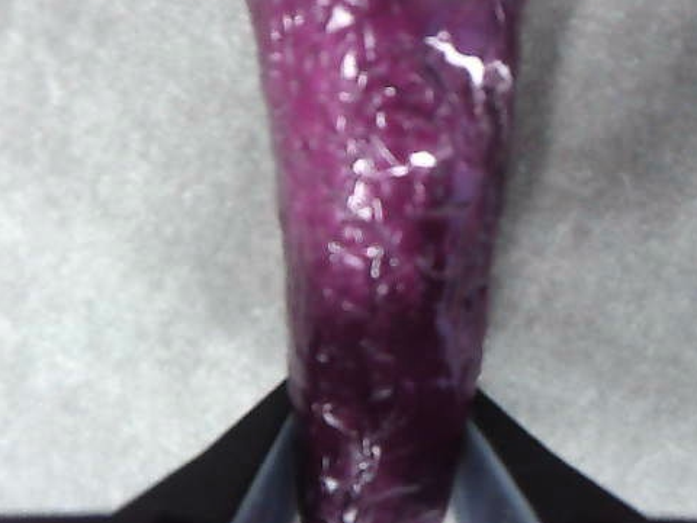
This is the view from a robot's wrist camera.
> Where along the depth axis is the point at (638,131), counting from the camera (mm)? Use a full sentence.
The camera sees the point at (638,131) at a depth of 117mm.
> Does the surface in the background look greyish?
Yes, the background surface looks light grey.
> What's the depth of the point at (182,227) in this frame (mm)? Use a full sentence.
The point at (182,227) lies at roughly 134mm from the camera.
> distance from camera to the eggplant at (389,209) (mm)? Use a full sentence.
Looking through the camera, the eggplant at (389,209) is about 84mm away.
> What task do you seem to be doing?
Gripping or picking up a shiny purple object.
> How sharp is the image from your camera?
The image is rather soft and grainy, with bright glare spots on the shiny object.
